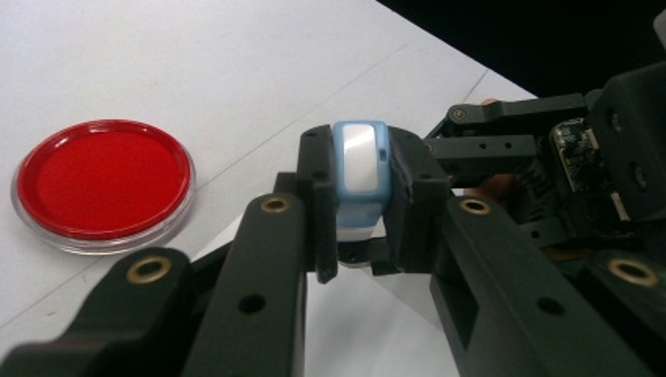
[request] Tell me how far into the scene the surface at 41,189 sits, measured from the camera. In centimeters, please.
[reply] The surface at 41,189 appears at a camera distance of 16.0 cm.
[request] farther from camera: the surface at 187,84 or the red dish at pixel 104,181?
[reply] Of the surface at 187,84 and the red dish at pixel 104,181, the one farther from the camera is the surface at 187,84.
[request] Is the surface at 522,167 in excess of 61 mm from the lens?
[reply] Yes.
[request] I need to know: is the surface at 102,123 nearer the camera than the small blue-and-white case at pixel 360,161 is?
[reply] No.
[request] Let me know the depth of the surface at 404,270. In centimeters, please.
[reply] Measured from the camera, the surface at 404,270 is 9.5 cm away.
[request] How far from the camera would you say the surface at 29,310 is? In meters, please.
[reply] The distance from the camera to the surface at 29,310 is 0.141 m.
